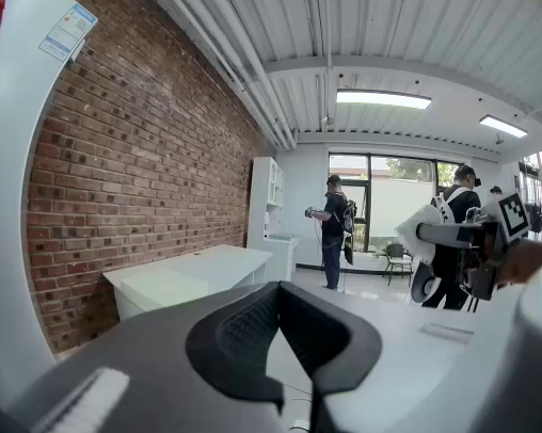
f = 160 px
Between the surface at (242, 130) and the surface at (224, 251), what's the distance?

roughly 1.51 meters

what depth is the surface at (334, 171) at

3.34 meters.

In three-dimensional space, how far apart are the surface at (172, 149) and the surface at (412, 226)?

Approximately 1.33 meters.

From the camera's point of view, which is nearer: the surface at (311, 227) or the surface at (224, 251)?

The surface at (224, 251), it seems.

